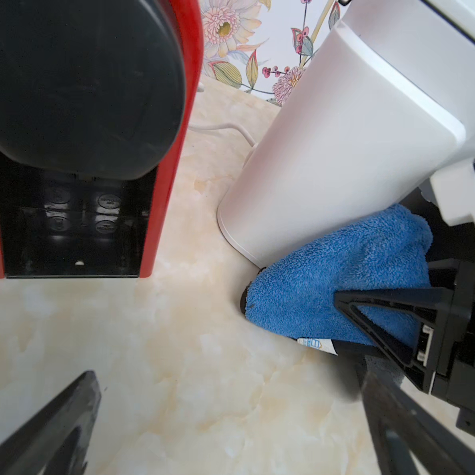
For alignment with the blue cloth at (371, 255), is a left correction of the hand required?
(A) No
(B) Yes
(A) No
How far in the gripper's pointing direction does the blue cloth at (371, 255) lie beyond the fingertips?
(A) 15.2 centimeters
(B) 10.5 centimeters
(B) 10.5 centimeters
